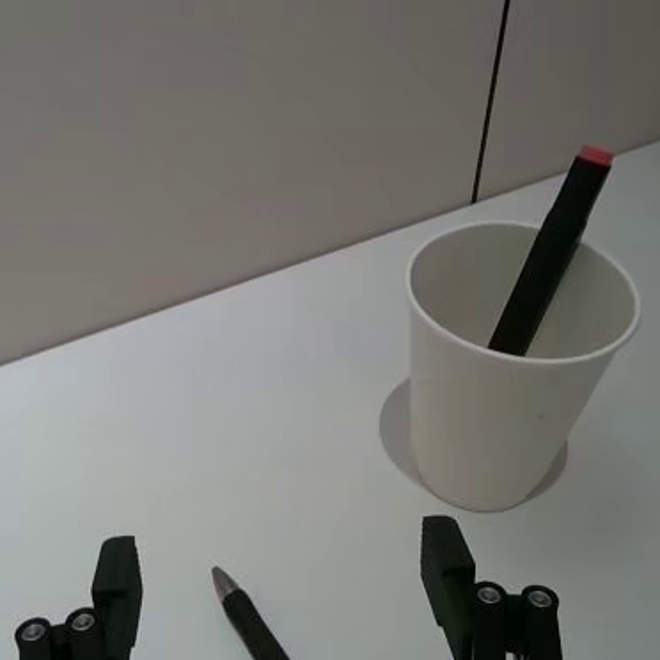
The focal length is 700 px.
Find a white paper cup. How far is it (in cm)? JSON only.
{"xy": [494, 416], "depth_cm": 26.9}
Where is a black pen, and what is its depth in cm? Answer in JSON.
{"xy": [245, 625], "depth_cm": 27.7}
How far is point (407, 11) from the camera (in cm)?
39.8
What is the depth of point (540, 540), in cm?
31.4
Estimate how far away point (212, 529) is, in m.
0.321
